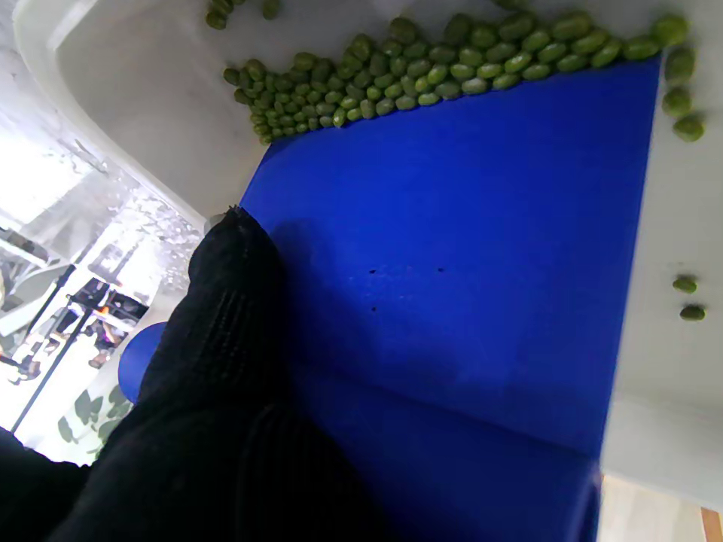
Check whether the distance from the camera to the green beans @ (381,76) is below 8.2 cm. Format: JSON
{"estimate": false}
Compute the depth of pixel (227,166) in camera coordinates. In cm, please. Format: JSON
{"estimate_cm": 15.7}
What depth would a depth sensor at the camera report for pixel (639,318)? In cm, please. Format: JSON
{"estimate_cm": 17.1}
